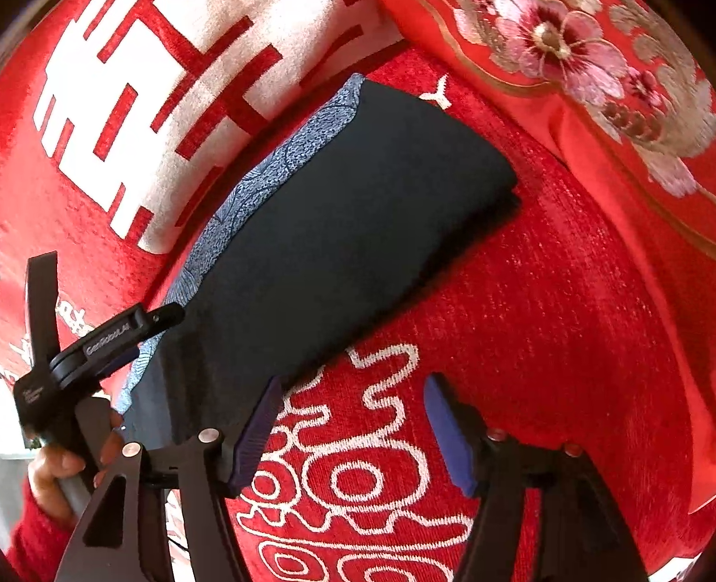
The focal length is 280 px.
Q1. i need the depth for the red sofa seat @ column 557, row 343
No need to be exact. Say it as you would aloud.
A1. Nine centimetres

Q2. What depth does the camera see the point at column 474, row 512 at? No need to be exact. Say it as you would aloud.
A2. Nine centimetres

Q3. Which is the more faraway one, the point at column 159, row 393 or the point at column 431, row 153?
A3. The point at column 159, row 393

Q4. What distance separates the point at column 429, row 132 from the camera? No need to be exact. Say it as you would aloud.
A4. Twelve centimetres

Q5. How far do you reckon the point at column 474, row 512 is from the red sofa seat @ column 557, row 343? No need to be exact. Say it as you would aloud.
A5. Eight centimetres

Q6. Tell me the distance from the camera to the point at column 445, row 157. No need to be exact. Say it as you would aloud.
A6. Eleven centimetres

Q7. Work out how far the point at column 438, row 329 is from the camera's viewpoint. No need to be exact. Say it as you would aloud.
A7. Twelve centimetres

